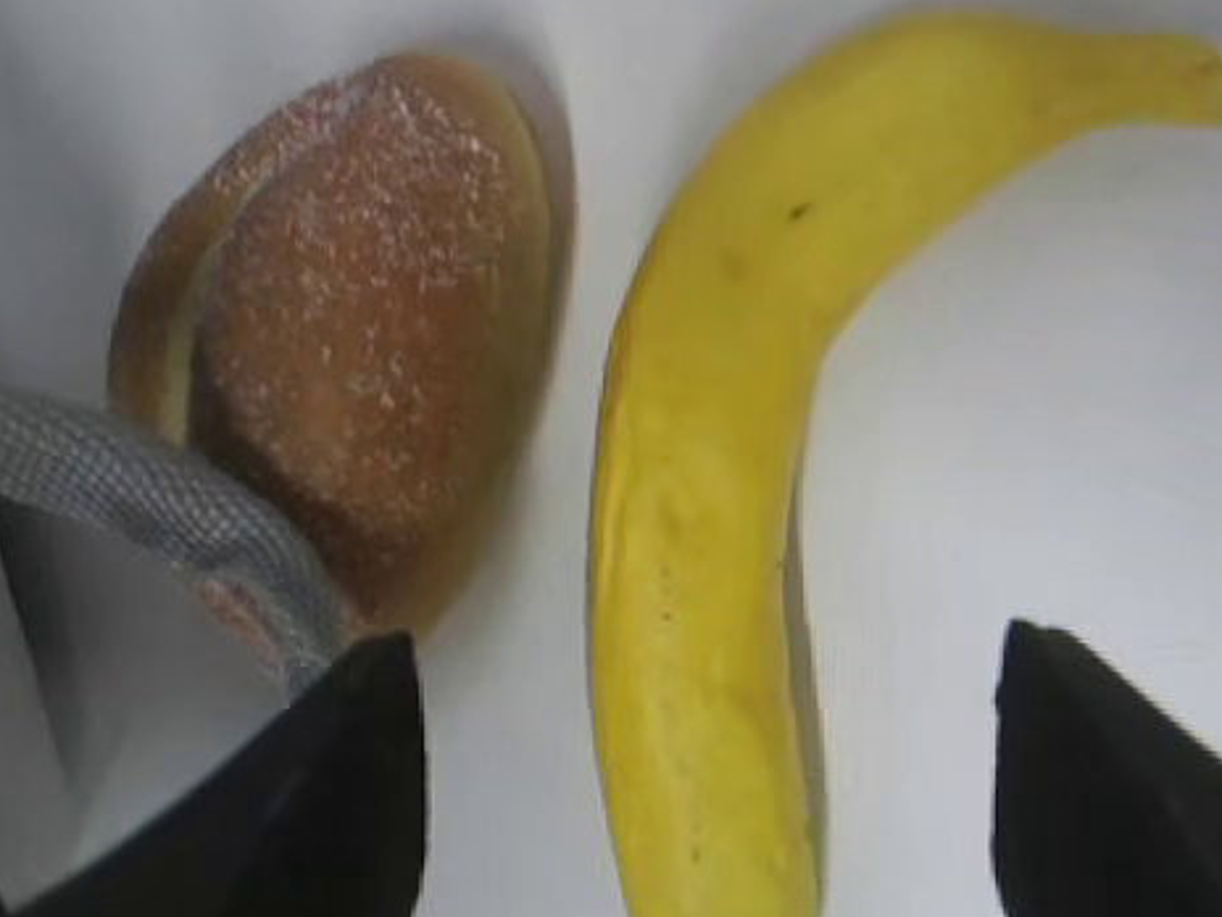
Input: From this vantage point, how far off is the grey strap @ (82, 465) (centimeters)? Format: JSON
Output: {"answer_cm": 18.6}
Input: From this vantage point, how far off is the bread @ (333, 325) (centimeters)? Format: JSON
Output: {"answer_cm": 20.3}
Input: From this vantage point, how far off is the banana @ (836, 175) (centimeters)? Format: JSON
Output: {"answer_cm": 20.6}
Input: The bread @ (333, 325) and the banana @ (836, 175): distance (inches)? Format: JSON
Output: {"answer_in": 3.3}
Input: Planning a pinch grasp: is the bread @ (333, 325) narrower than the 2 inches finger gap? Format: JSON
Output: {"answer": false}
